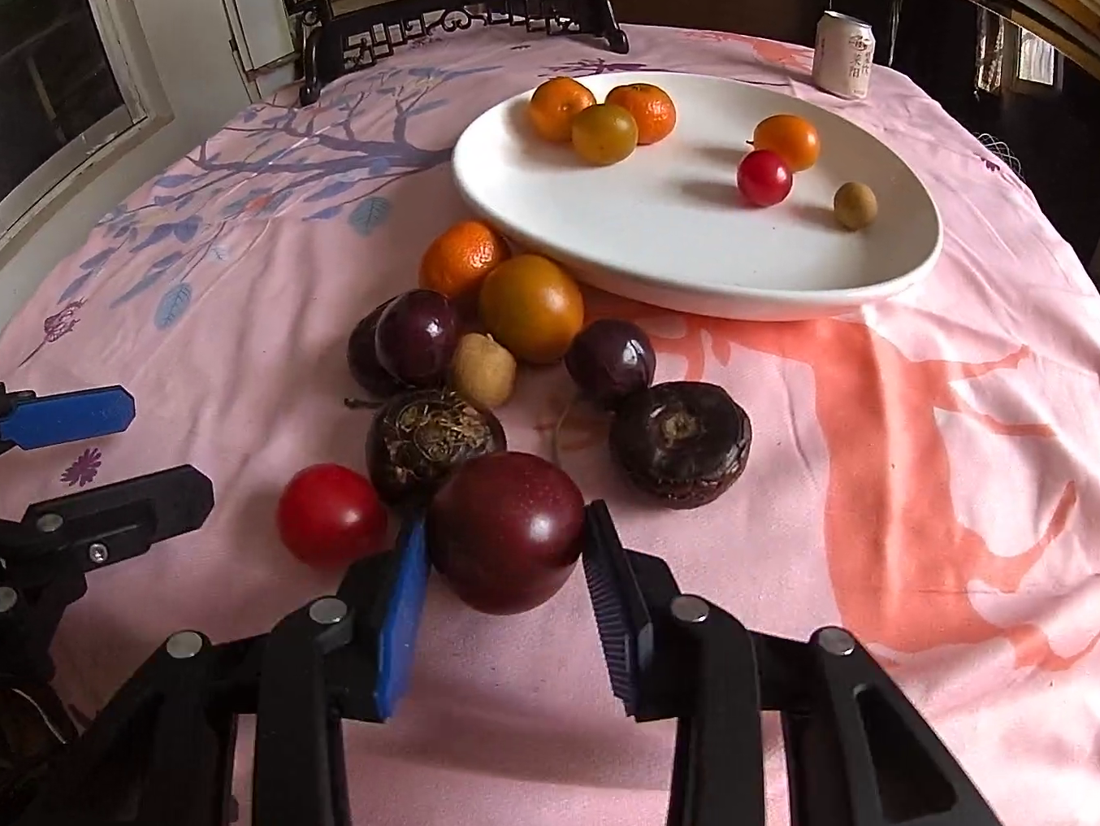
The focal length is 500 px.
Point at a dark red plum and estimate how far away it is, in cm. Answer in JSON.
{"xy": [507, 529], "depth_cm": 10.4}
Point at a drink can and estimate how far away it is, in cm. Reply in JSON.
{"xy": [844, 54], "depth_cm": 32.7}
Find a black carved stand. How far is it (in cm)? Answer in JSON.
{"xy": [437, 13], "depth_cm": 48.5}
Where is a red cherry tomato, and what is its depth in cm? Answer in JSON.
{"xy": [764, 178], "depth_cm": 20.5}
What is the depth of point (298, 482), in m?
0.129
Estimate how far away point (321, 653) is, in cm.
6.8
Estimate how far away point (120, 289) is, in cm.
27.4
